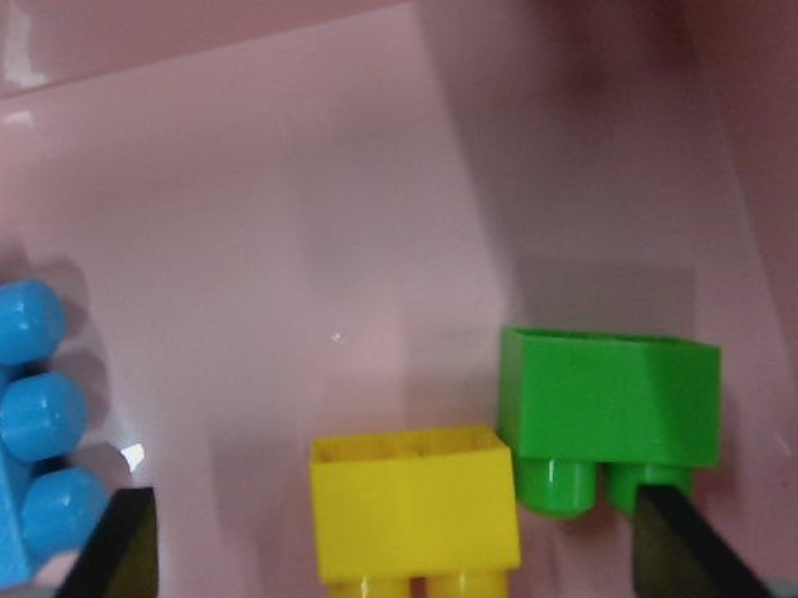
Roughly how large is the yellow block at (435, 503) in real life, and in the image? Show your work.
True span ~ 5.8 cm
Edge pixels: (315, 513), (513, 497)
Span in pixels = sqrt((513 - 315)**2 + (513 - 497)**2) = 199 px
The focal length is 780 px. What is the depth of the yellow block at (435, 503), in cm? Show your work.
Distance = focal length * true span / span in pixels = 780 * 5.8 / 199 = 22.7 cm
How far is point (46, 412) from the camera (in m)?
0.24
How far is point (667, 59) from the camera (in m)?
0.27
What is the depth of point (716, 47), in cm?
26.2
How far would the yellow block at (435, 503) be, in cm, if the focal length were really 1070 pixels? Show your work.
Distance = focal length * true span / span in pixels = 1070 * 5.8 / 199 = 31.2 cm
